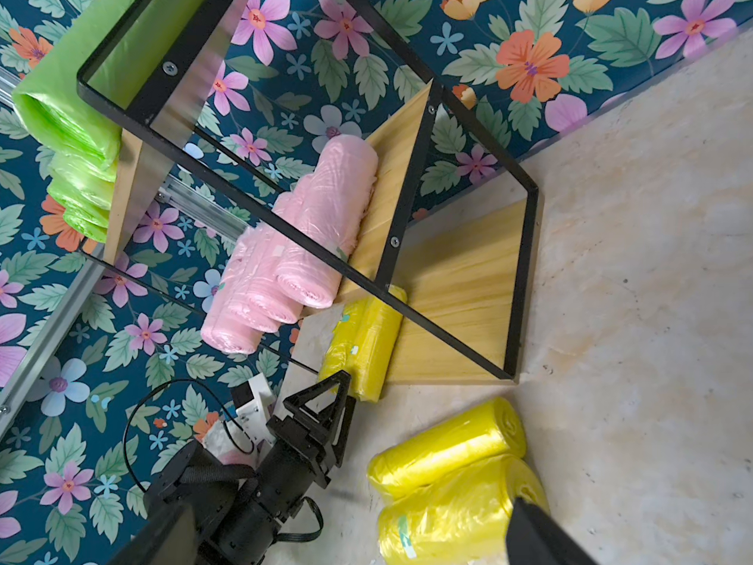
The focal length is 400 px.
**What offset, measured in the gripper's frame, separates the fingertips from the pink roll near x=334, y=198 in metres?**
left 0.006 m / up 0.012 m / forward 0.252 m

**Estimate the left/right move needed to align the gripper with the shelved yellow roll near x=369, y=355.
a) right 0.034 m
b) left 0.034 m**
a

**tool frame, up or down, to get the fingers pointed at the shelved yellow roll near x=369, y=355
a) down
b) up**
a

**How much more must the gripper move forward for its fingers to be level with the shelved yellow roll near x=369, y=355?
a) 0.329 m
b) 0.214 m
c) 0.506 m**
a

